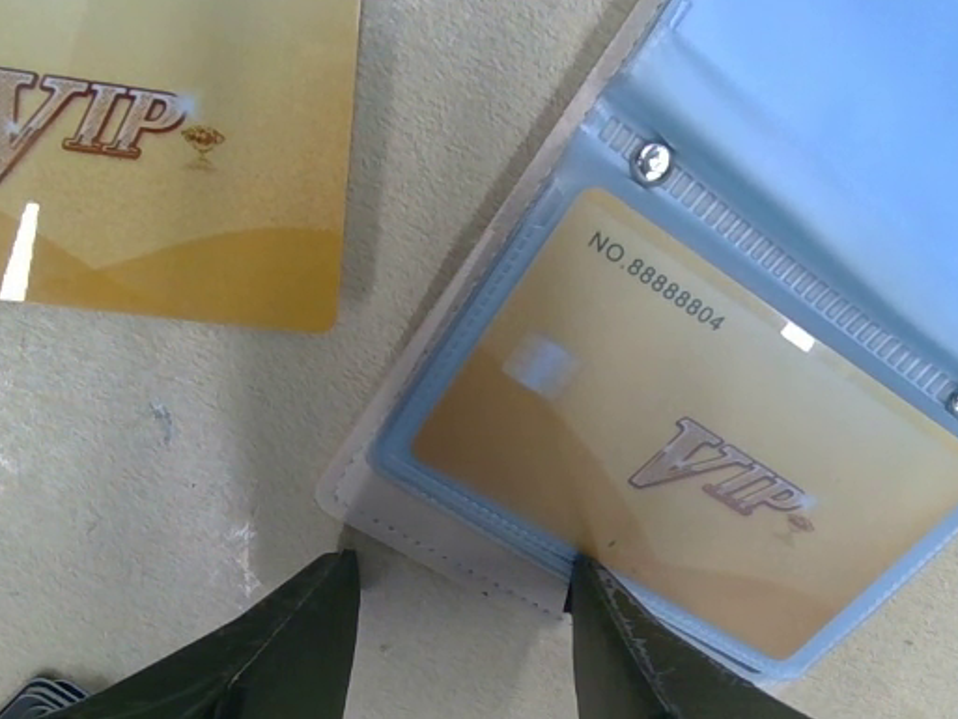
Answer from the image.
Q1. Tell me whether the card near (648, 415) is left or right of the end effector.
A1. Right

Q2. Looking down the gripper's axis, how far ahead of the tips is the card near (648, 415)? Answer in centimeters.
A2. About 1.3 cm

